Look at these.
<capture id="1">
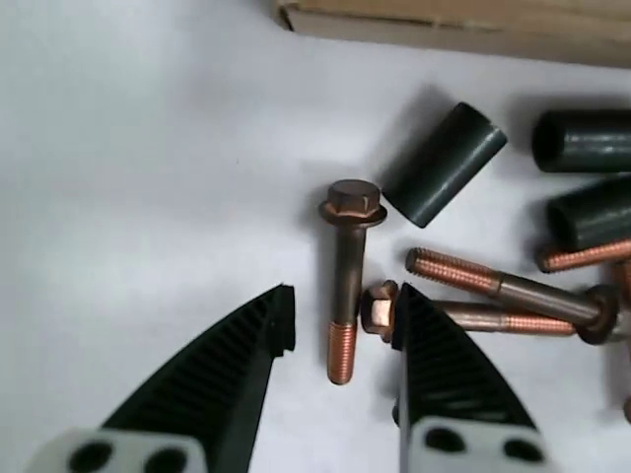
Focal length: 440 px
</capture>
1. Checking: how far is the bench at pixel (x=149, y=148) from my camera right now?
It's 144 mm away.
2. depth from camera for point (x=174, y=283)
Roughly 159 mm.
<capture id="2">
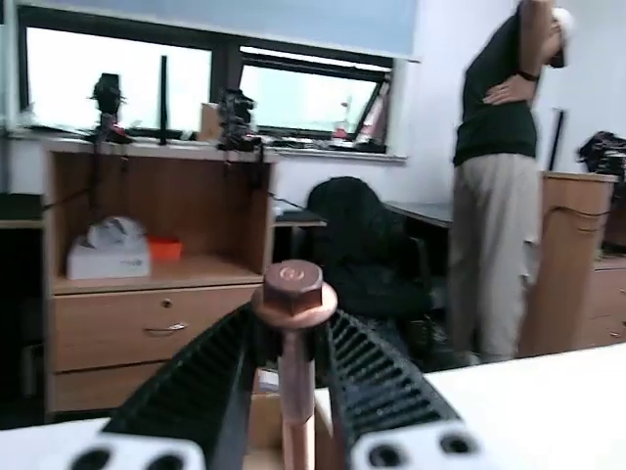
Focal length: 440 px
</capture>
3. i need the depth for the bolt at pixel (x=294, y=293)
About 112 mm.
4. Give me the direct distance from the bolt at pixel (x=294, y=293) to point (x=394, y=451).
Approximately 48 mm.
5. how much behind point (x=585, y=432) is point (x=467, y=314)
Point (x=467, y=314) is farther by 1289 mm.
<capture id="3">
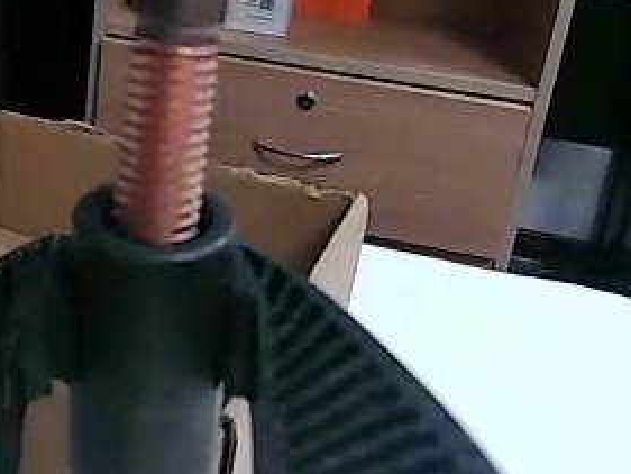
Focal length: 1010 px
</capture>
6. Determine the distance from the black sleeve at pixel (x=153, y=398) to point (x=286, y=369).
It comes to 25 mm.
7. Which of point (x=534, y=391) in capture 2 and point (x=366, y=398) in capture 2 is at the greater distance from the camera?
Point (x=534, y=391) in capture 2 is farther.
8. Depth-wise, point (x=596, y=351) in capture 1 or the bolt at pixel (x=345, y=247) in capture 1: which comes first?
The bolt at pixel (x=345, y=247) in capture 1 is closer.
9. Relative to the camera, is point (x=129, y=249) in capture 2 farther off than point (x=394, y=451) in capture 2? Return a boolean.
true
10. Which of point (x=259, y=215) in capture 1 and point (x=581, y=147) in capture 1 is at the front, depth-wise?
Point (x=581, y=147) in capture 1 is nearer.
